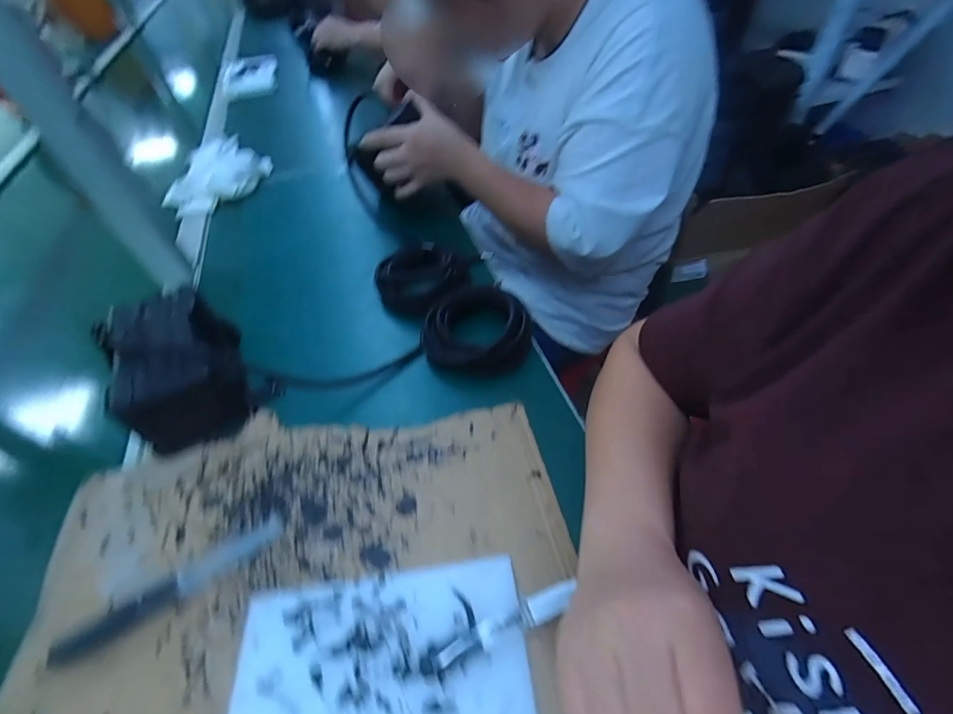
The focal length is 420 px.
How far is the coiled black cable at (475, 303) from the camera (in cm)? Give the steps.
Edge pixels: (421, 332), (532, 332)
True size parallel to the image plane ≈ 12.7 cm
Apparent size = 532 − 421 = 111 px
Distance = focal length × true size / apparent size = 420 × 12.7 / 111 = 48.1 cm
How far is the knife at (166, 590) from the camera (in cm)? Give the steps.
Edge pixels: (47, 664), (282, 523)
True size parallel to the image plane ≈ 21.6 cm
Apparent size = √((282 − 47)² + (664 − 523)²) = 274 px
Distance = focal length × true size / apparent size = 420 × 21.6 / 274 = 33.1 cm
